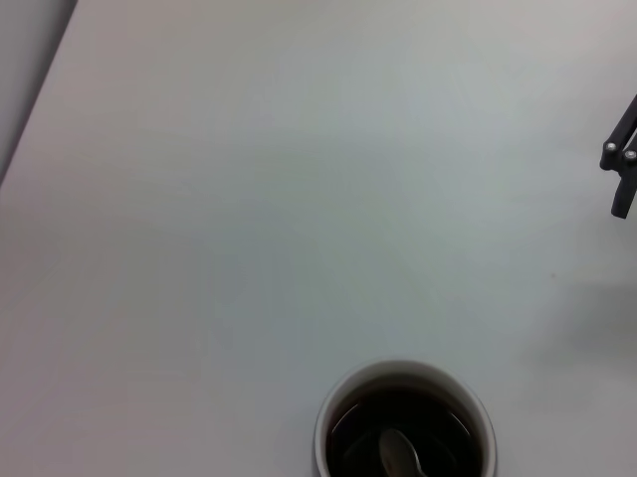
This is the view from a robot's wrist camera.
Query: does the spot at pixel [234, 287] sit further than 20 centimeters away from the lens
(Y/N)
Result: Y
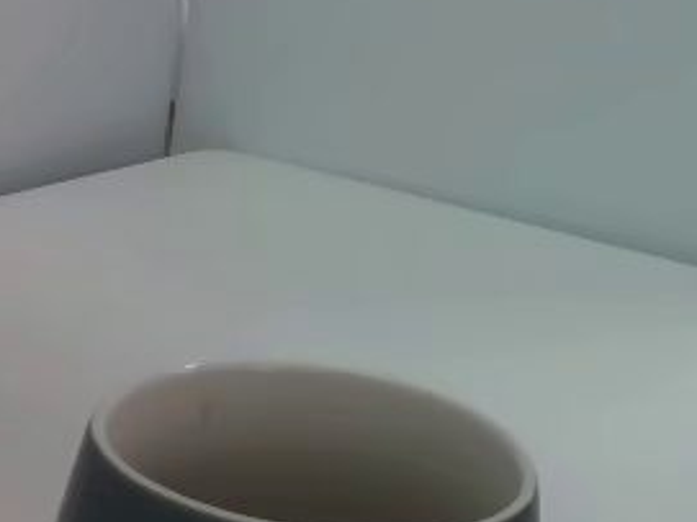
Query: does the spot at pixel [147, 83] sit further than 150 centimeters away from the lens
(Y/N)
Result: N
